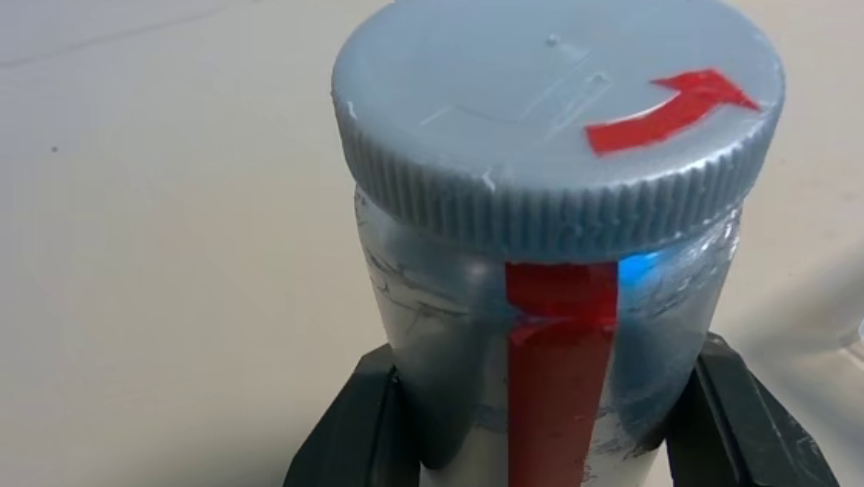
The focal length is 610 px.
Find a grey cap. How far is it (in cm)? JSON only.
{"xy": [539, 114], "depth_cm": 6.4}
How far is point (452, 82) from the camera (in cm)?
6.8
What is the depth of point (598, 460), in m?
0.095
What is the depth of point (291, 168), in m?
0.240
